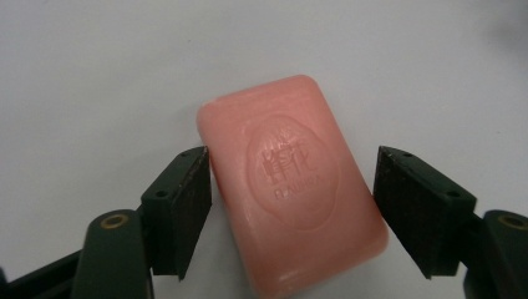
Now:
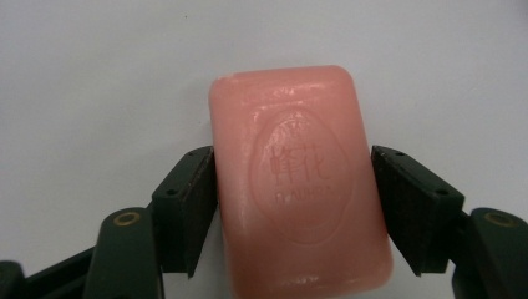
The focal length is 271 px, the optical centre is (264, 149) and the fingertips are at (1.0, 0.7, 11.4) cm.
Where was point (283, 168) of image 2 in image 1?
[276, 169]
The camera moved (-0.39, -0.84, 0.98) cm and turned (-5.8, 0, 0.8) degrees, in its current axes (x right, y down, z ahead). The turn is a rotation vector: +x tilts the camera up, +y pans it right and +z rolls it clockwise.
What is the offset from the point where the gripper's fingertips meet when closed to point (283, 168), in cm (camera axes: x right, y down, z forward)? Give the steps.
Same point in image 1: (276, 169)
Lens distortion: small
With the camera's turn undone = (276, 169) rotated by (5.8, 0, -0.8) degrees = (276, 141)
Shift in y = 141 - 168 = -27 px
Pixels from centre = 141 - 149 = -8 px
Depth = (focal length · move down - pixels from centre · move ahead) / shift = (271 · (-0.84) - (-8) · 0.98) / (-27) = (-227.64 - (-7.84)) / (-27) = -219.8 / (-27) = 8.1 cm
Right of the camera = (x - centre x) · depth / focal length = (283 - 264) · 8.1 / 271 = 0.6 cm
Down from the camera = (y - centre y) · depth / focal length = (168 - 149) · 8.1 / 271 = 0.6 cm
From the fingertips = (right, down, depth) - fingertips = (0.6, 0.6, 8.1) - (1.0, 0.7, 11.4) = (-0.4, -0.1, -3.3) cm
Between the fingers? maybe
